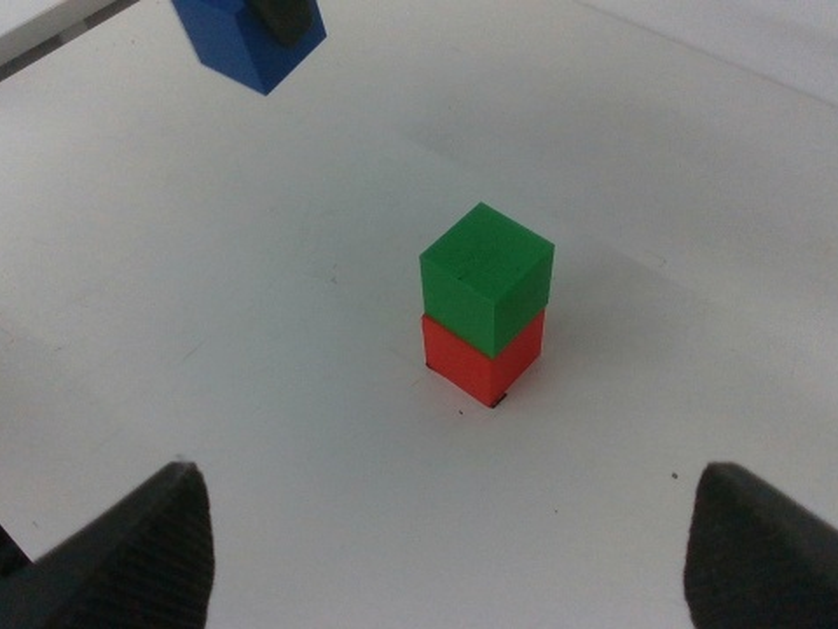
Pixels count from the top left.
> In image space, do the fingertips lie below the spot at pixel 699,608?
No.
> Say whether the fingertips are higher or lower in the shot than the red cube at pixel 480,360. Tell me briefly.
In the shot, the fingertips appear lower than the red cube at pixel 480,360.
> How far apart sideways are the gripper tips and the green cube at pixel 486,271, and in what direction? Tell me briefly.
About 3.1 centimeters right, I think.
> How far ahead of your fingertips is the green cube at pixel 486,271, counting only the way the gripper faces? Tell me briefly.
27.4 centimeters or so.
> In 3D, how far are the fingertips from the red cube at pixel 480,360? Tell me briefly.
Close to 31.4 centimeters.
